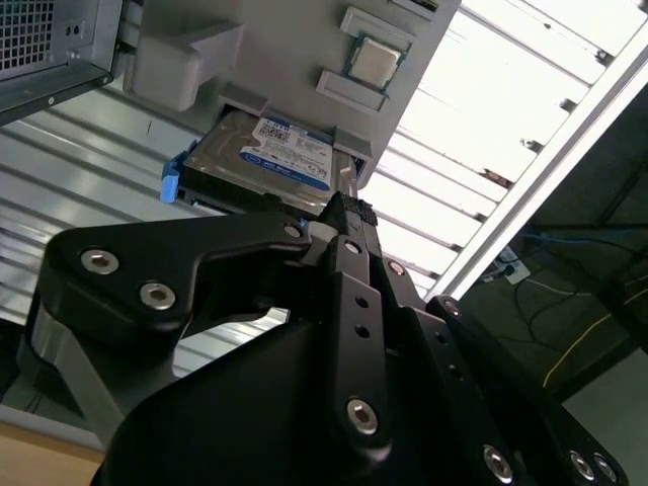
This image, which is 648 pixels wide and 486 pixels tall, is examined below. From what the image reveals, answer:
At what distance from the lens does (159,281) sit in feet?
0.25

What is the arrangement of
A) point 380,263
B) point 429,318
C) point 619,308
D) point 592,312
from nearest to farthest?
point 429,318, point 380,263, point 619,308, point 592,312

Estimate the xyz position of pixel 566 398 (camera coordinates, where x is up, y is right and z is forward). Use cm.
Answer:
(-67.7, 104.3, 169.6)

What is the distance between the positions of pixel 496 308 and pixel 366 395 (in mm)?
1585

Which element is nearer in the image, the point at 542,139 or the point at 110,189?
the point at 542,139

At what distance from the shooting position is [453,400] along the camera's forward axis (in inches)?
3.05

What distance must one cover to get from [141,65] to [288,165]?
0.321ft

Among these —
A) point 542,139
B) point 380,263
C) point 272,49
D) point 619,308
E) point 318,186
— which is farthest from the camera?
point 619,308

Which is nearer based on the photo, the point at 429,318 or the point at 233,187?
the point at 429,318

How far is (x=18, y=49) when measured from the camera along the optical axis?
0.24 m

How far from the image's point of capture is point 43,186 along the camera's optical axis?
0.39 m

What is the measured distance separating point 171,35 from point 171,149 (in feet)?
0.32

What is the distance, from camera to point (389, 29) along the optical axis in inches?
11.49

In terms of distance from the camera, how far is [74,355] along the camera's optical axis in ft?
0.23

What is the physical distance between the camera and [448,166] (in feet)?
1.20

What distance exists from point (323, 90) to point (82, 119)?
0.22 m

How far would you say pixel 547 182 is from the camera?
36.6cm

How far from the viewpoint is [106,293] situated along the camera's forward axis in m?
0.07

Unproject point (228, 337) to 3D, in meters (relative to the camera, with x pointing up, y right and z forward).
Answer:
(-0.120, -0.116, 0.494)

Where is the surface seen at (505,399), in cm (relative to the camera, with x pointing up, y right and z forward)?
(-4.0, 4.5, 9.9)

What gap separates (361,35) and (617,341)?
1.77m

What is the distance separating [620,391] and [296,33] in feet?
6.04
